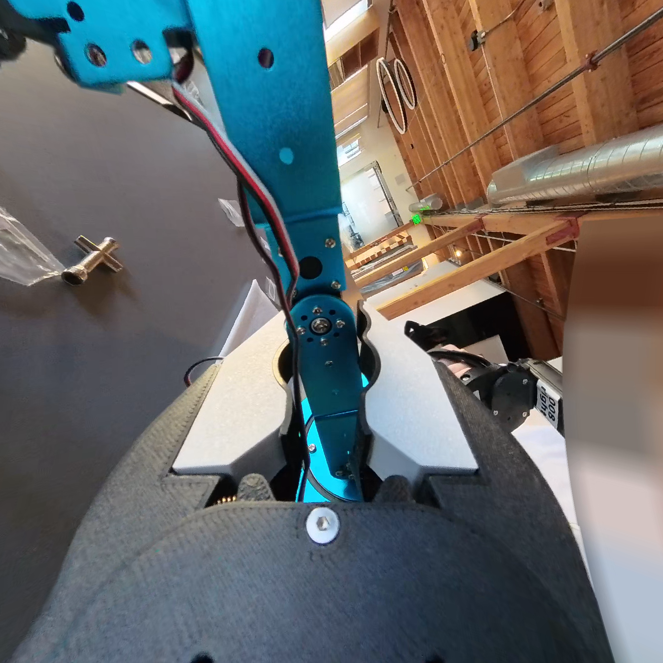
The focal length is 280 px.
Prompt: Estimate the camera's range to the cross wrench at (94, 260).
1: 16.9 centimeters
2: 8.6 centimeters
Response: 1

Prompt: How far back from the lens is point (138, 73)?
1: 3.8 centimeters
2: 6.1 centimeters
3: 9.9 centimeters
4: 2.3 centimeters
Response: 2

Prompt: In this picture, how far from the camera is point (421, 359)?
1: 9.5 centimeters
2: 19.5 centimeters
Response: 1

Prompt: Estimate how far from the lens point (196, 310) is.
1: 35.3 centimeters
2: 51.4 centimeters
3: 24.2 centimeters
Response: 3

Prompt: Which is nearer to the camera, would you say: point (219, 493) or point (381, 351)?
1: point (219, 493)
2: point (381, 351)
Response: 1

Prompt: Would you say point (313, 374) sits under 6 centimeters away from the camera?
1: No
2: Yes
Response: 1

